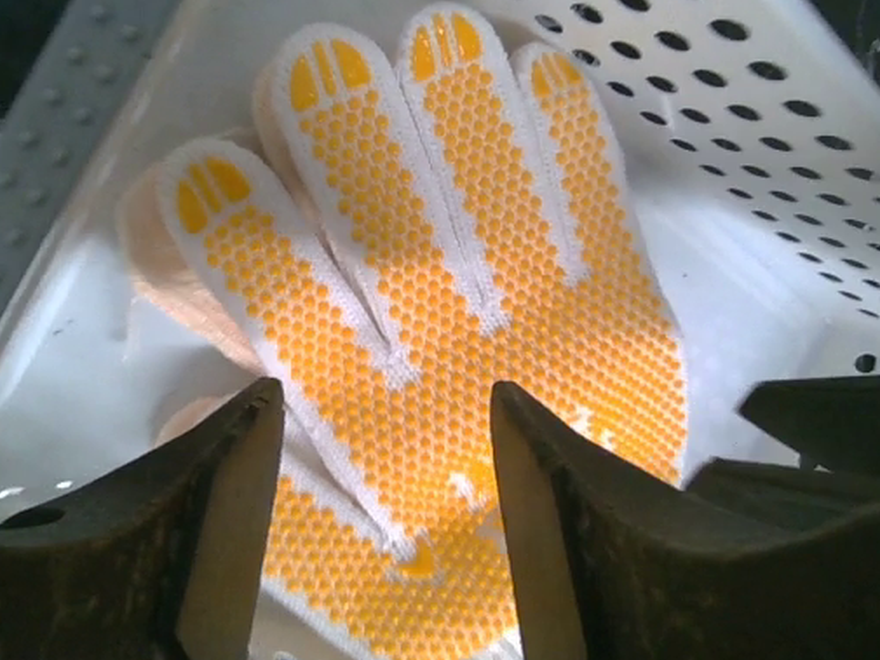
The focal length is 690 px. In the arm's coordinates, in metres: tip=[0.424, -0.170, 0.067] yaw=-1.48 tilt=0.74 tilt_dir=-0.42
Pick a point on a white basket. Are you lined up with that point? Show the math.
White basket: at (798, 211)
Going straight down, the gripper lands at: (341, 357)
Error right in the image: about 0.144 m
Error up in the image: about 0.033 m
Image right, in the arm's axes = (cos(yaw), sin(yaw)) = (cos(-1.48), sin(-1.48)) = (0.091, -0.996)
Image up, in the arm's axes = (-sin(yaw), cos(yaw)) = (0.996, 0.091)
Move = error right * image right + error up * image up = 0.144 * (0.091, -0.996) + 0.033 * (0.996, 0.091) = (0.046, -0.140) m
Goal = tip + move = (0.424, -0.170) + (0.046, -0.140) = (0.470, -0.310) m
Length of the move = sqrt(0.046^2 + (-0.140)^2) = 0.147 m
Lined up (within 0.02 m)? 0.147 >= 0.02, so no
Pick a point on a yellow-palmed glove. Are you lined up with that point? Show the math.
Yellow-palmed glove: at (478, 260)
Going straight down, the gripper lands at: (341, 357)
Error right in the image: about 0.036 m
Error up in the image: about 0.023 m
Image right, in the arm's axes = (cos(yaw), sin(yaw)) = (cos(-1.48), sin(-1.48)) = (0.091, -0.996)
Image up, in the arm's axes = (-sin(yaw), cos(yaw)) = (0.996, 0.091)
Move = error right * image right + error up * image up = 0.036 * (0.091, -0.996) + 0.023 * (0.996, 0.091) = (0.026, -0.034) m
Goal = tip + move = (0.424, -0.170) + (0.026, -0.034) = (0.450, -0.204) m
Length of the move = sqrt(0.026^2 + (-0.034)^2) = 0.043 m
Lined up (within 0.02 m)? 0.043 >= 0.02, so no
